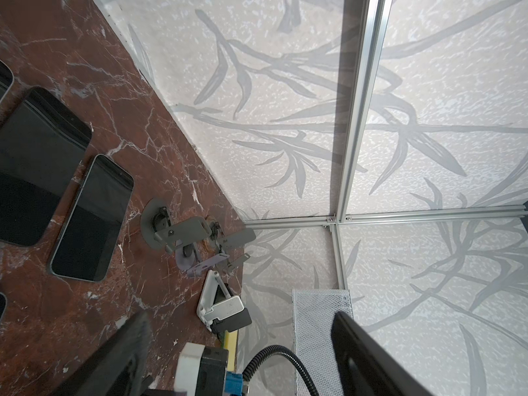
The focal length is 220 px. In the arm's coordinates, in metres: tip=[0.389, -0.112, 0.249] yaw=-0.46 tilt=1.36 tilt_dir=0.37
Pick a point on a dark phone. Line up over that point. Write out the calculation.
Dark phone: at (3, 202)
Spot straight below the gripper: left of the picture
Offset right in the picture ~ 0.021 m
Offset up in the picture ~ 0.082 m
Picture right, in the arm's axes = (cos(yaw), sin(yaw)) = (cos(-0.46), sin(-0.46)) = (0.896, -0.444)
Picture up, in the arm's axes = (-sin(yaw), cos(yaw)) = (0.444, 0.896)
Move = offset right * picture right + offset up * picture up = 0.021 * (0.896, -0.444) + 0.082 * (0.444, 0.896) = (0.055, 0.064) m
Target = tip + move = (0.389, -0.112) + (0.055, 0.064) = (0.444, -0.048) m
Distance to move = sqrt(0.055**2 + 0.064**2) = 0.084 m
Lined up to begin with (within 0.02 m)? 0.084 >= 0.02, so no
